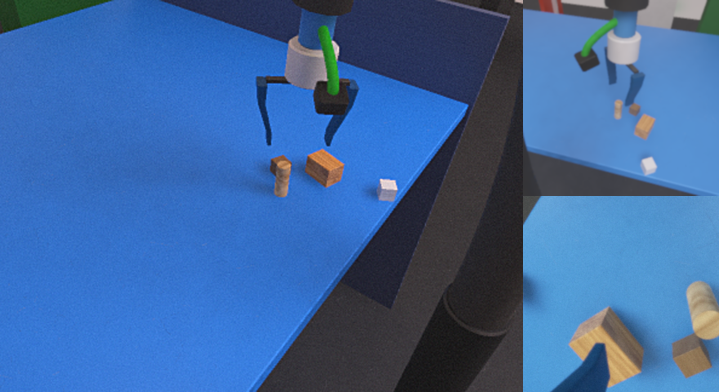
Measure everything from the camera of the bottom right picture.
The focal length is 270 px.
how far apart the block near x=690, y=355 and the cylinder near x=705, y=311
(in cm)
Answer:
6.9 centimeters
how far apart the point at x=584, y=222 and the point at x=526, y=282
(in cm)
Answer:
8.5 centimeters
how far apart the point at x=650, y=336 and the point at x=680, y=364
(in cm)
Answer:
4.1 centimeters
how far apart the point at x=639, y=251 and the point at x=535, y=323
(in cm)
Answer:
13.1 centimeters
Please report the distance between the lens and the block near x=690, y=355. (in cm)
Answer:
22.4 centimeters
Let me know the depth of the point at x=650, y=336. (in cm)
Answer:
25.3 centimeters
